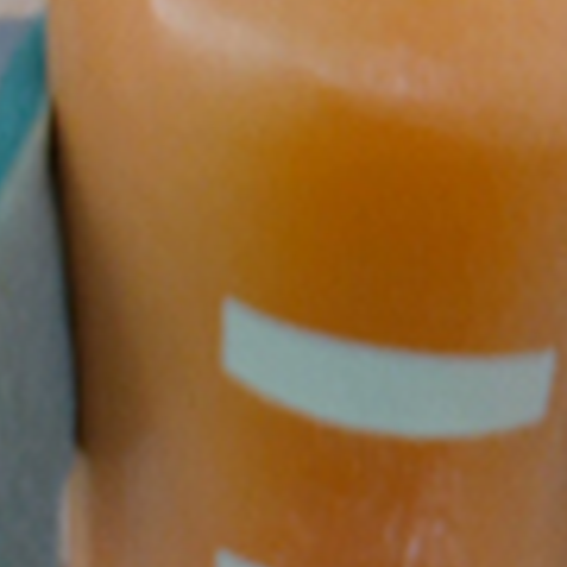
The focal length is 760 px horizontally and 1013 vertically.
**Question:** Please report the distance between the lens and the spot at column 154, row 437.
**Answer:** 6.4 cm

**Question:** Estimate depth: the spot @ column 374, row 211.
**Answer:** 5.1 cm

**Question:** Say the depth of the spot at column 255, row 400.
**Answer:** 5.8 cm

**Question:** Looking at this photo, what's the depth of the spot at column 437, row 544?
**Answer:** 6.2 cm

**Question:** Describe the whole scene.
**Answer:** A blurry close-up shows a smooth, rounded orange surface filling most of the view, with a pale band across it and part of another pale mark at the bottom edge. Along the left side is a grey area with a patch of teal near the top.

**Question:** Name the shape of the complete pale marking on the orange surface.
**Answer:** A curved rectangular band

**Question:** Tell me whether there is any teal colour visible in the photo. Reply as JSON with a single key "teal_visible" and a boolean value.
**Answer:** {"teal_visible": true}

